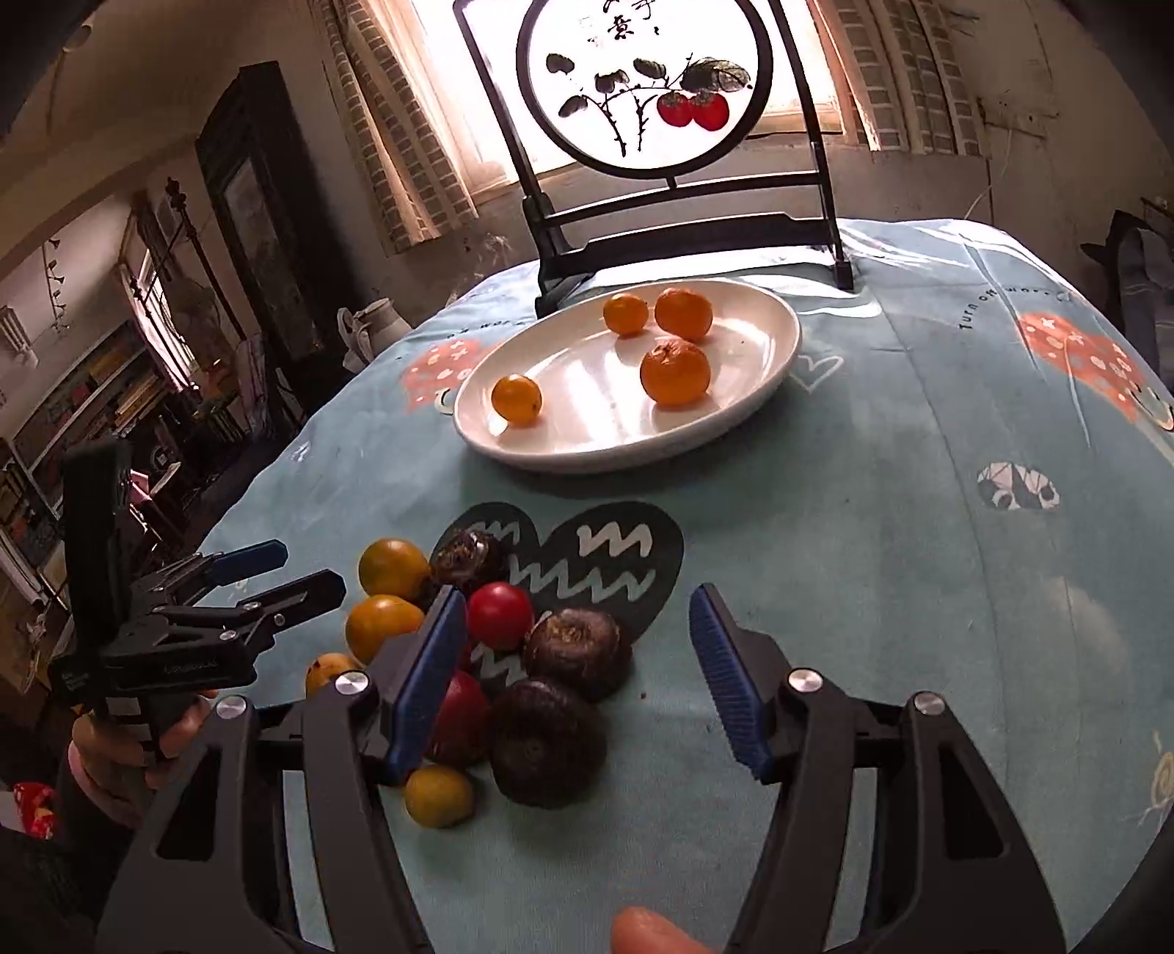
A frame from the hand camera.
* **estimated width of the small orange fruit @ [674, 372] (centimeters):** 4.3
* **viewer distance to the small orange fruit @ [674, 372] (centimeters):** 26.0
